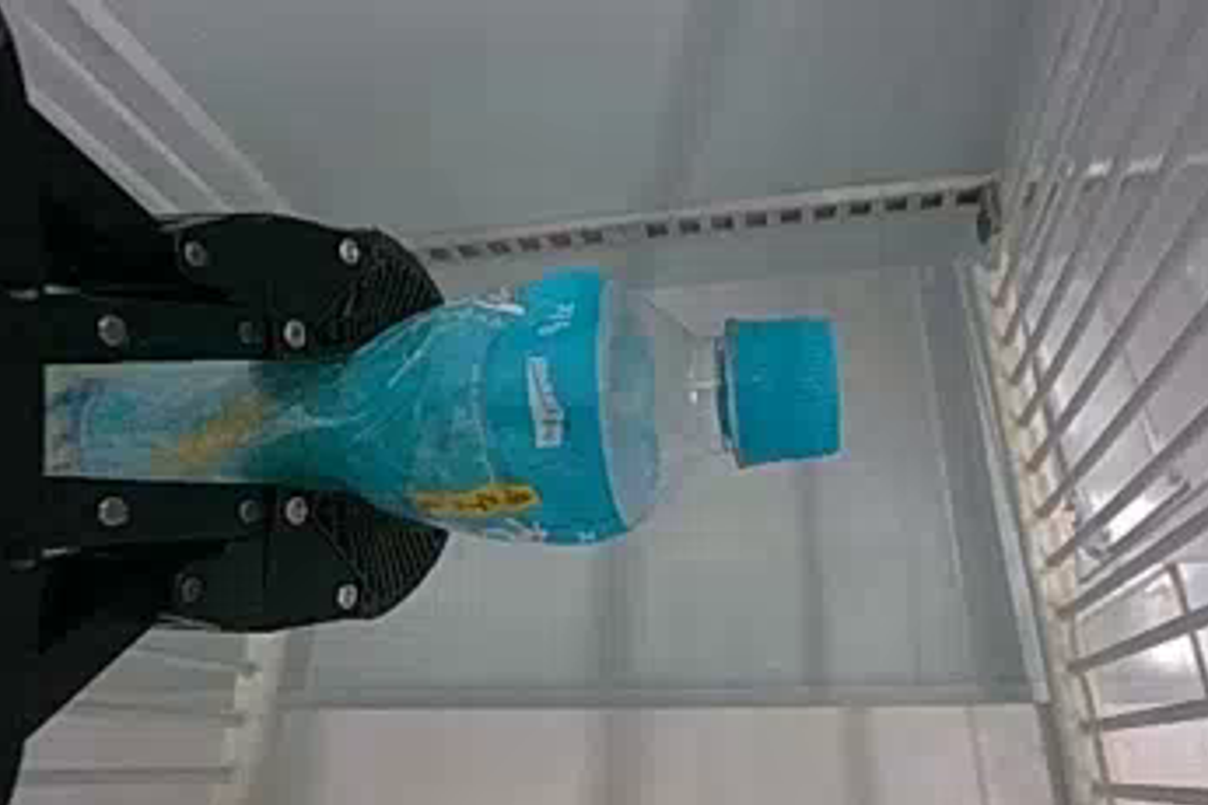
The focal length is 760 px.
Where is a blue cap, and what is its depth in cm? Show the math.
Position in the image: (779, 351)
Endpoints: (728, 393), (836, 386)
Span in pixels = √((836 - 728)² + (393 - 386)²) = 108 px
Physical span ≈ 1.7 cm
Distance = focal length · physical span / span in pixels = 760 · 1.7 / 108 = 12.0 cm
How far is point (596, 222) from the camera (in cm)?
32.0
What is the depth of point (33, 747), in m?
0.194
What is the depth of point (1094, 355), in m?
0.237
